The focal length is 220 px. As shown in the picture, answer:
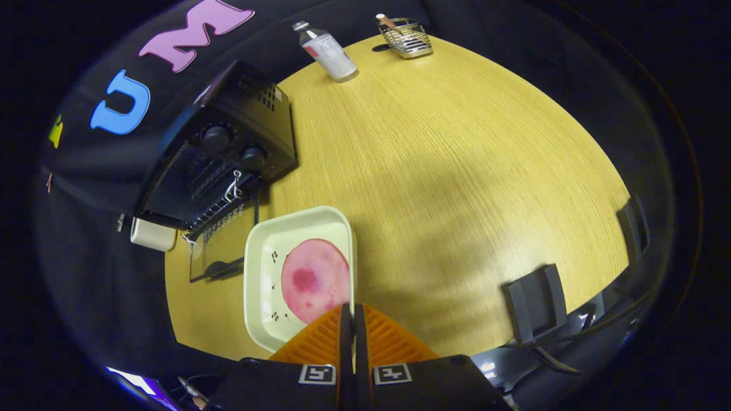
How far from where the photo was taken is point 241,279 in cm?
31.2

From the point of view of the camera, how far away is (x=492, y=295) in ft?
0.554

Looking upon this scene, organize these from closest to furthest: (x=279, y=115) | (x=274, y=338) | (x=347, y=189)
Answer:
(x=274, y=338)
(x=347, y=189)
(x=279, y=115)

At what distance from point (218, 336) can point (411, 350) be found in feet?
1.496

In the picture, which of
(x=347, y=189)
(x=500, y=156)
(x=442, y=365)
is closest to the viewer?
(x=442, y=365)

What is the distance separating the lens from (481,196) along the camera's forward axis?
209mm

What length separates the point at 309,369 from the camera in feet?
0.186

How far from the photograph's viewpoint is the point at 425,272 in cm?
20.6

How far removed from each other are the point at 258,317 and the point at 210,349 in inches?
14.61

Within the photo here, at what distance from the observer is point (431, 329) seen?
0.179m

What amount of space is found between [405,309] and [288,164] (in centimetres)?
28.3

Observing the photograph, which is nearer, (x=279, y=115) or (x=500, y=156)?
(x=500, y=156)

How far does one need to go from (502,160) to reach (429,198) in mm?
104

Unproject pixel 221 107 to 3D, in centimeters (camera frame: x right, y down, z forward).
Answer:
(-16.5, -13.7, 19.2)

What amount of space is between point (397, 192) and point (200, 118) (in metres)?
0.260

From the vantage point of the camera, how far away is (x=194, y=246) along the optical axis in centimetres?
42.0

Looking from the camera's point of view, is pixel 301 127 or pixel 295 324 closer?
pixel 295 324

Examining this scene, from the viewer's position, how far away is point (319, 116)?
0.372m

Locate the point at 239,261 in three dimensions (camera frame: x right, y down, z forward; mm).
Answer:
(-193, 97, 286)

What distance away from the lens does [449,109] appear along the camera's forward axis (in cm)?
26.2

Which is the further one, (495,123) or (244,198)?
(244,198)

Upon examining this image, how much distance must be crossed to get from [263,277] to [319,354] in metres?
0.157

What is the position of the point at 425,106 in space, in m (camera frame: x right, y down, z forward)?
(0.089, -0.165, 0.280)
